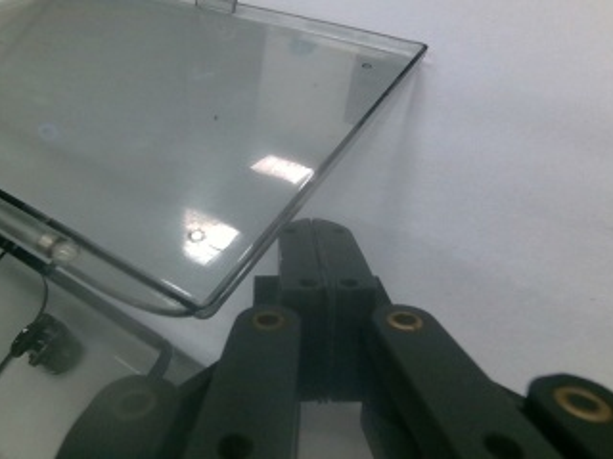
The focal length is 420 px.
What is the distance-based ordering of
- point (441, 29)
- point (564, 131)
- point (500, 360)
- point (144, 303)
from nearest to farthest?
point (144, 303), point (500, 360), point (564, 131), point (441, 29)

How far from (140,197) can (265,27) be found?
0.09m

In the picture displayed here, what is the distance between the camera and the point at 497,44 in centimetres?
14.9

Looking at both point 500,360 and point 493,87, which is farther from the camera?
point 493,87

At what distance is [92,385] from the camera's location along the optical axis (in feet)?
0.34

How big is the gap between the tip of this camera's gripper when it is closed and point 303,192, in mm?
19

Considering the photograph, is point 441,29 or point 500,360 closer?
point 500,360

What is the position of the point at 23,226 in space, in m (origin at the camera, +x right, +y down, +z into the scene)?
(-0.054, -0.001, 0.076)

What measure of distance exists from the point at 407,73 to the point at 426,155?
0.03 metres

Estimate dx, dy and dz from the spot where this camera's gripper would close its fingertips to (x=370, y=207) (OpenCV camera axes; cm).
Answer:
(1.8, -1.3, 1.0)

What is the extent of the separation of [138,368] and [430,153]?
0.10m

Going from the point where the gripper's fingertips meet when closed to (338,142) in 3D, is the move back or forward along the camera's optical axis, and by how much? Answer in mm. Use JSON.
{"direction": "forward", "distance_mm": 22}

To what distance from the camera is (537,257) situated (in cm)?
11.3

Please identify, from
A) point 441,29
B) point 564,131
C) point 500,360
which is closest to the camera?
point 500,360

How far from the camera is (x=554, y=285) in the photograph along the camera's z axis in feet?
0.36

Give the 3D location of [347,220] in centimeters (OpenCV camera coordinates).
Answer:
(1.2, -0.2, 12.2)

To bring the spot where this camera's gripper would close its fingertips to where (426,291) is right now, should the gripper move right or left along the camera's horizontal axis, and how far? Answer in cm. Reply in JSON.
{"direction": "right", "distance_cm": 3.1}

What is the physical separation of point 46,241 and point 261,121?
0.09 metres

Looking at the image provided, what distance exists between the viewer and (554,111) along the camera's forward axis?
0.438 ft

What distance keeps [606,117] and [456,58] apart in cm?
4.9

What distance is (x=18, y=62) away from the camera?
0.556 ft

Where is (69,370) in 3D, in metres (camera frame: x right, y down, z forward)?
(-0.063, 0.038, 0.106)

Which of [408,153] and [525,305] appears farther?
[408,153]

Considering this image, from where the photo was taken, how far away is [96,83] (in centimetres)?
15.8

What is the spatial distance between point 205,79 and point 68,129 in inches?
2.09

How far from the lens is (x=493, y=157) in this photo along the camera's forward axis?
0.419 ft

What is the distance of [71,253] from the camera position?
7.3 cm
